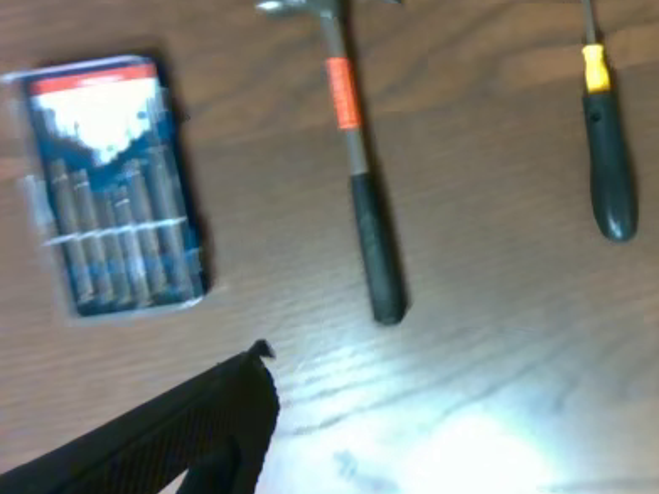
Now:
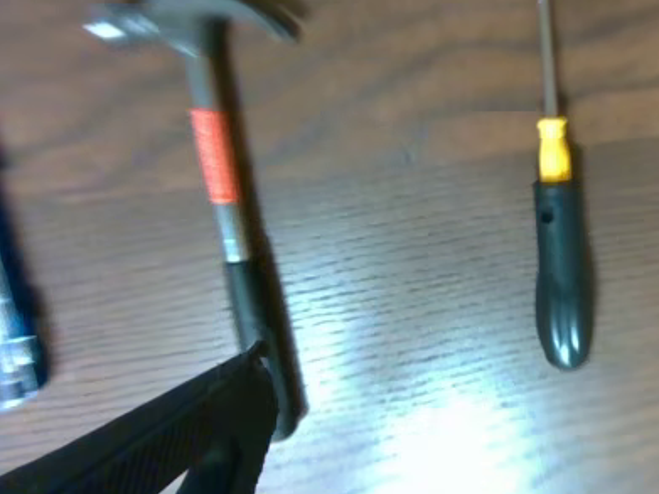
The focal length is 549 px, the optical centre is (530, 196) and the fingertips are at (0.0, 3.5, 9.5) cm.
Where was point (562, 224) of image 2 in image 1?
[607, 122]
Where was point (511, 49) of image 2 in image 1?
[558, 0]
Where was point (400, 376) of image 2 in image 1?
[487, 268]
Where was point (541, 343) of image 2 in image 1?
[599, 220]
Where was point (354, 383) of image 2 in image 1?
[451, 278]
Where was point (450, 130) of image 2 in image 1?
[517, 64]
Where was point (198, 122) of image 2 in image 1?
[332, 68]
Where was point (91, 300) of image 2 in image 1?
[244, 221]
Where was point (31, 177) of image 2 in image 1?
[203, 126]
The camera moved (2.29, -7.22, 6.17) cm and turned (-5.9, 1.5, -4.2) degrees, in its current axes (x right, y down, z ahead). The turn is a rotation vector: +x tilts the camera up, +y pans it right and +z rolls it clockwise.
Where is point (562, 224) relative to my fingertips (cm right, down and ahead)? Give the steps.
In image 1: (607, 122)
Lens distortion: small
Without the rotation = (607, 122) rotated by (5.9, -1.5, 4.2) degrees = (601, 69)
Parallax in y = 69 - 224 = -155 px
Pixels from centre = 69 - 196 = -127 px
Depth = (focal length · move down - pixels from centre · move ahead) / parallax = (549 · (-7.22) - (-127) · 6.17) / (-155) = (-3963.78 - (-783.59)) / (-155) = -3180.19 / (-155) = 20.5 cm
Right of the camera = (x - centre x) · depth / focal length = (562 - 530) · 20.5 / 549 = 1.2 cm
Down from the camera = (y - centre y) · depth / focal length = (224 - 196) · 20.5 / 549 = 1.0 cm
Offset = (right, down, depth) - fingertips = (1.2, 1.0, 20.5) - (0.0, 3.5, 9.5) = (1.2, -2.5, 11.0) cm
Between the fingers? no
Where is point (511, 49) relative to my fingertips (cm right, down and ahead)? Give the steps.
In image 1: (558, 0)
Lens distortion: small
Without the rotation = (558, 0) rotated by (5.9, -1.5, 4.2) degrees = (562, -64)
Parallax in y = -64 - 49 = -113 px
Pixels from centre = -64 - 196 = -260 px
Depth = (focal length · move down - pixels from centre · move ahead) / parallax = (549 · (-7.22) - (-260) · 6.17) / (-113) = (-3963.78 - (-1604.2)) / (-113) = -2359.58 / (-113) = 20.9 cm
Right of the camera = (x - centre x) · depth / focal length = (511 - 530) · 20.9 / 549 = -0.7 cm
Down from the camera = (y - centre y) · depth / focal length = (49 - 196) · 20.9 / 549 = -5.6 cm
Offset = (right, down, depth) - fingertips = (-0.7, -5.6, 20.9) - (0.0, 3.5, 9.5) = (-0.7, -9.1, 11.4) cm
Between the fingers? no
